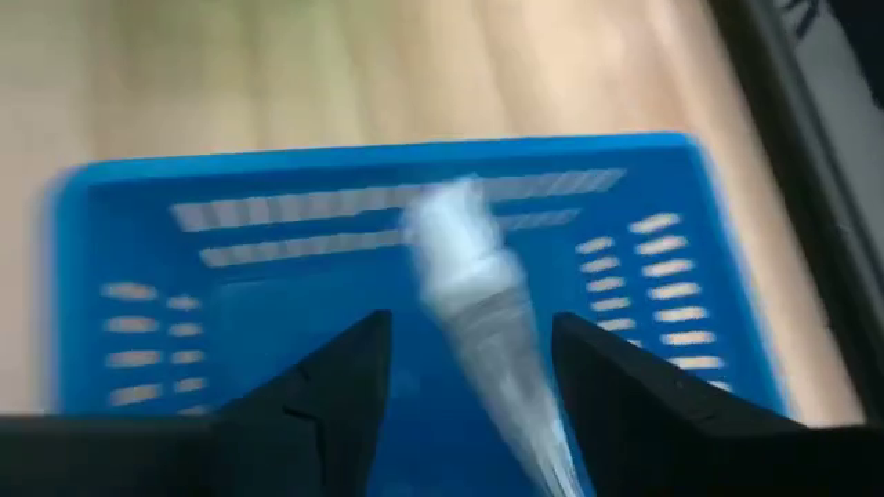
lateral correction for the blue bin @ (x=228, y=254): Left
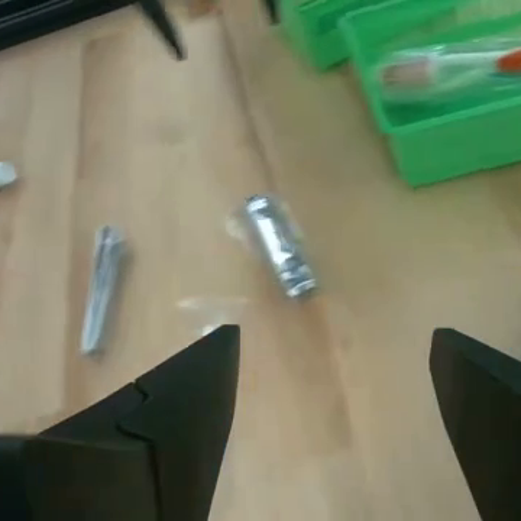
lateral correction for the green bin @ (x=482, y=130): Right
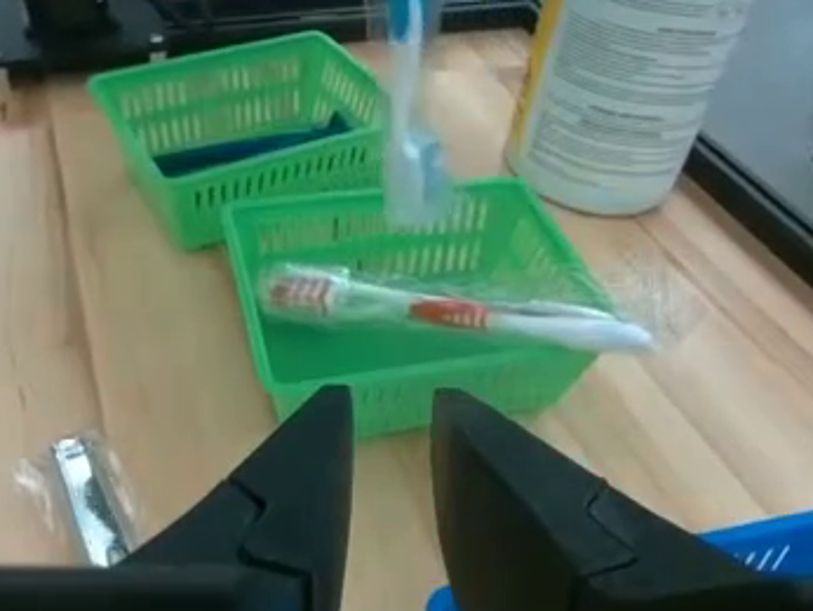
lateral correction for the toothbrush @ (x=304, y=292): Left
